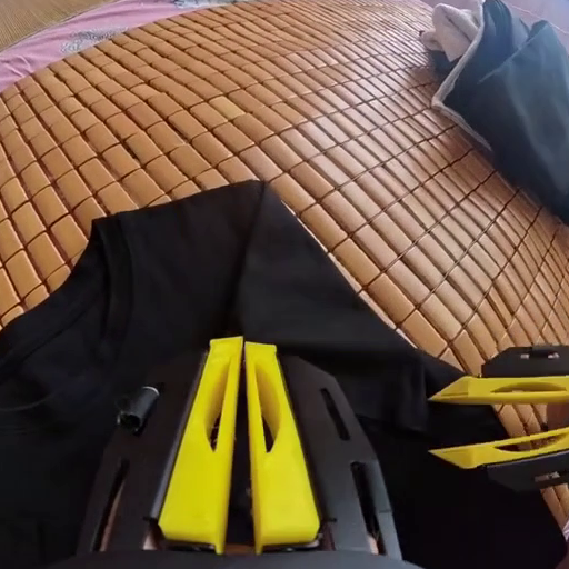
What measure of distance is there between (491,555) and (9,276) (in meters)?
0.49

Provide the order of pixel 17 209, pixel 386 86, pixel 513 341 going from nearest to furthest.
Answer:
pixel 17 209
pixel 513 341
pixel 386 86

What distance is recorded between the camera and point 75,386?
6.82 inches

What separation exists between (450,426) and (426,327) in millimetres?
86

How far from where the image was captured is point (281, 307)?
217 millimetres

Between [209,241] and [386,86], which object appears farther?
[386,86]

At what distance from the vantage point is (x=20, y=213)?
22.3 cm

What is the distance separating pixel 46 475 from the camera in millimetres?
141

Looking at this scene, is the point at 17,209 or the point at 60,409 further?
the point at 17,209

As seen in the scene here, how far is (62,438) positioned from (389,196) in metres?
0.35

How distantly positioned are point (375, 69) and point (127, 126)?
370 millimetres

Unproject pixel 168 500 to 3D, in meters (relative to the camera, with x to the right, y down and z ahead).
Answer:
(-0.025, 0.048, 0.055)

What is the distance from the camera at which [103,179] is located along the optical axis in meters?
0.25

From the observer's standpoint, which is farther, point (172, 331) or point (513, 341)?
point (513, 341)

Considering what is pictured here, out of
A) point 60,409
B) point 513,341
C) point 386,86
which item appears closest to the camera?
point 60,409

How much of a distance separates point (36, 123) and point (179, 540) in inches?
16.47

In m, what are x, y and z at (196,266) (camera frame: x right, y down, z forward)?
(-0.064, -0.014, 0.223)

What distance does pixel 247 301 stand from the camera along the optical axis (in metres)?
0.21

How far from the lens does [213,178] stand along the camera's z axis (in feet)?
0.90

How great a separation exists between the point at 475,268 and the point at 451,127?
0.24 meters

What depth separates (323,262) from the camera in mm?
242

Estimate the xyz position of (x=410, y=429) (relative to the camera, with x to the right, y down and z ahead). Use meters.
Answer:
(0.097, 0.104, 0.208)

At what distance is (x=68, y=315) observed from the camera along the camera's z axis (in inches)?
7.44
